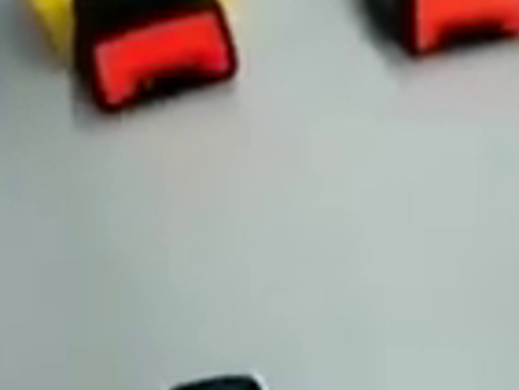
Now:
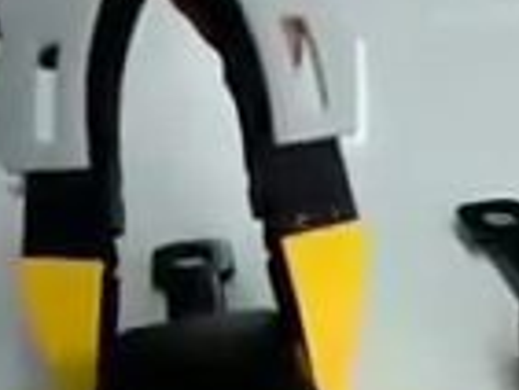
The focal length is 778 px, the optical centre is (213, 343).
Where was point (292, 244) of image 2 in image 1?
out of view
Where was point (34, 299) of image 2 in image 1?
out of view
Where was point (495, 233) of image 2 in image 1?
out of view
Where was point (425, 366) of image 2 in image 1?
out of view
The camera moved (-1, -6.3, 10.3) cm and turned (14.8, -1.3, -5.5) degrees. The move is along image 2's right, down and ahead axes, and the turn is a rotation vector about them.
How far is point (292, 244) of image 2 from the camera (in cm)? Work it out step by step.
Same point in image 1: out of view, so can't triangulate
Depth ≈ 18.5 cm
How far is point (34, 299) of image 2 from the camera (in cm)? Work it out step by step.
Same point in image 1: out of view, so can't triangulate
Depth ≈ 18.8 cm
